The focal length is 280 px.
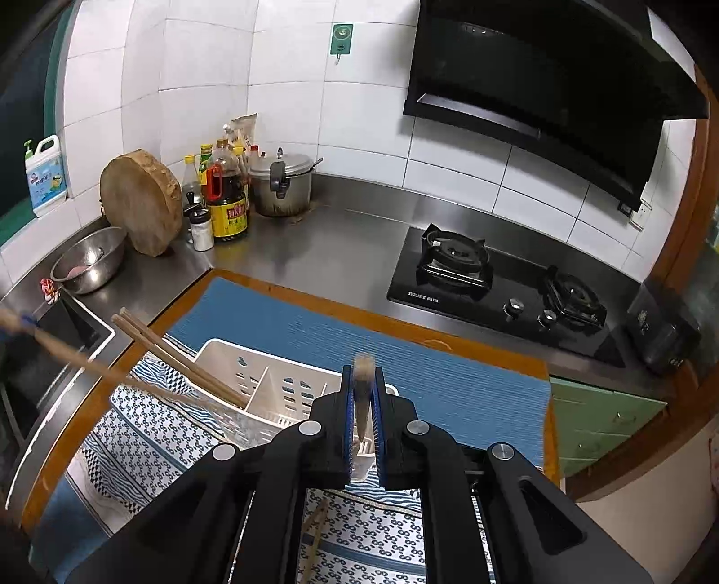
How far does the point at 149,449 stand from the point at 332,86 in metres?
1.068

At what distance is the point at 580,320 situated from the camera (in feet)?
2.050

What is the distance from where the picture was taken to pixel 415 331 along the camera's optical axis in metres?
0.515

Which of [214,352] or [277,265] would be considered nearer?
[214,352]

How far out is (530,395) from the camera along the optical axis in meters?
0.380

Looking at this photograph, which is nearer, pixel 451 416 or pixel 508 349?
pixel 451 416

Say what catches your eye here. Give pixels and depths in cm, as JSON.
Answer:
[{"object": "chopstick", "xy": [363, 386], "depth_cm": 10.8}]

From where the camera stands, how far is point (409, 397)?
1.271 ft

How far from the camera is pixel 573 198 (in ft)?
2.286

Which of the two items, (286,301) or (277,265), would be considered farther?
(277,265)

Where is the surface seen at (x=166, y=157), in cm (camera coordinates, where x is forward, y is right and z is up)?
(58.5, -56.8, 43.8)

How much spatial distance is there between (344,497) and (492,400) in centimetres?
26.3

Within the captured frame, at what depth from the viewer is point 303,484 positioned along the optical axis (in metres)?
0.063

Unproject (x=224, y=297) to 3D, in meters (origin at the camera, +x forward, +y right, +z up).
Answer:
(0.496, -0.260, 0.017)

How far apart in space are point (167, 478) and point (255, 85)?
119.6cm

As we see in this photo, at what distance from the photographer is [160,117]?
49.3 centimetres

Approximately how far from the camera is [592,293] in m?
0.674

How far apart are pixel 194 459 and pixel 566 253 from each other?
118.2 centimetres
